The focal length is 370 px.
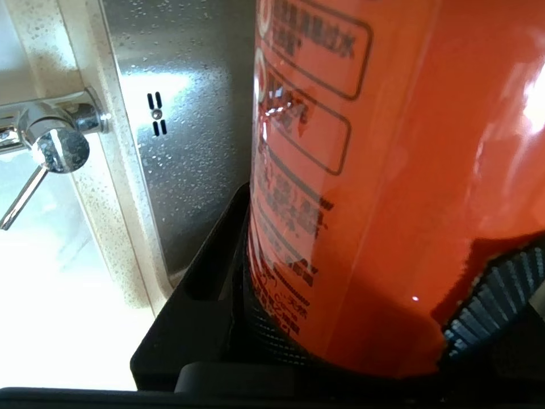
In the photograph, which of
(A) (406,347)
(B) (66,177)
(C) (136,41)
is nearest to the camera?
(A) (406,347)

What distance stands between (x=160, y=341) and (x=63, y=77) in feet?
1.456

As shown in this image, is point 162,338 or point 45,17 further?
point 45,17

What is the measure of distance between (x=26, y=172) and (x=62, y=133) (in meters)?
0.135

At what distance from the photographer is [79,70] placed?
43.1 cm

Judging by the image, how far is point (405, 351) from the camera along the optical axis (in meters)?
0.063

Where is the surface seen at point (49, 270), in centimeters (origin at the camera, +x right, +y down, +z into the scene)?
(-30.4, 9.0, 52.5)

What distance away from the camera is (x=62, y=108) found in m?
0.390

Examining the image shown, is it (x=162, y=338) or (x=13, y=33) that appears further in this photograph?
(x=13, y=33)

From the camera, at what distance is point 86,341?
0.616 m

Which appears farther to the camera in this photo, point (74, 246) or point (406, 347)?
point (74, 246)

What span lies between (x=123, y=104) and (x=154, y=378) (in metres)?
0.362

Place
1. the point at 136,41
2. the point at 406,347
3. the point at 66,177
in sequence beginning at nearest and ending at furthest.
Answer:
the point at 406,347
the point at 136,41
the point at 66,177

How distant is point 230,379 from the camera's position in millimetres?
63

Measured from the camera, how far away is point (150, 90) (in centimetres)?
37.7

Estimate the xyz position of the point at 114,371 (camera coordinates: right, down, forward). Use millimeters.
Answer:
(-285, 305, 683)

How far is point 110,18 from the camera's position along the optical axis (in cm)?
33.3

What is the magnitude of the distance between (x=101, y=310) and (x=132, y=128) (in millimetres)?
356

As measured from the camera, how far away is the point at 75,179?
0.489m

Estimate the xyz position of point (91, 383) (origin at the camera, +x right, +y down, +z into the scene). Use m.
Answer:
(-0.314, 0.312, 0.657)

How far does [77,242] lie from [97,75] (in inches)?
9.98

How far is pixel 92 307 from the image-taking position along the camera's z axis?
0.593 m

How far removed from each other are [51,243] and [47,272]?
0.045 m
